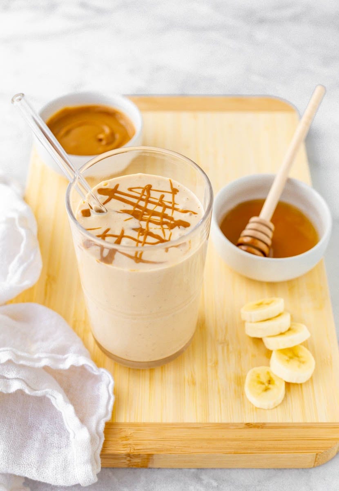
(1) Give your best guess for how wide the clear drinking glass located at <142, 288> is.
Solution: 8.0 centimetres.
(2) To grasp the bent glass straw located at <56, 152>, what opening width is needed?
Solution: 0.8 centimetres.
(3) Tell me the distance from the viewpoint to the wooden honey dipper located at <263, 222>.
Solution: 68.9 centimetres.
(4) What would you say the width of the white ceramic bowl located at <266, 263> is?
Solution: 8.8 centimetres.
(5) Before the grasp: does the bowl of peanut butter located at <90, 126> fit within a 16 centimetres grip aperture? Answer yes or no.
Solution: Yes.
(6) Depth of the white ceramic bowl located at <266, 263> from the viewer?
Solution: 66.7 centimetres.
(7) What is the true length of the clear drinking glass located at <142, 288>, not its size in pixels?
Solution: 14.1 centimetres.
